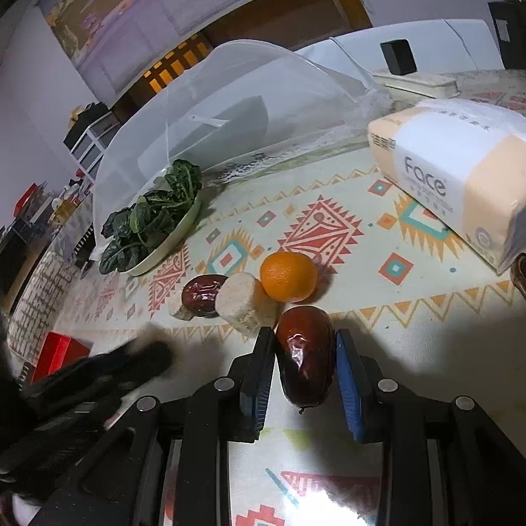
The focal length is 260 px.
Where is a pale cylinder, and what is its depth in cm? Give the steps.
Position in the image: (244, 302)
Opposite edges: (228, 322), (262, 288)
Size in pixels = √((262 − 228)² + (322 − 288)²) = 48 px
Actual size ≈ 3.0 cm
Distance = focal length × actual size ÷ size in pixels = 260 × 3.0 ÷ 48 = 16.2 cm
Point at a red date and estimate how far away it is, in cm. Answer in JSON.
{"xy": [202, 294], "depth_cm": 18.2}
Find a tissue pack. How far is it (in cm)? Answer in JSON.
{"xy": [471, 178], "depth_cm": 10.4}
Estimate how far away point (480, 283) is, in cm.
12.4
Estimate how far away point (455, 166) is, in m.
0.112
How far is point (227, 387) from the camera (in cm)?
7.5
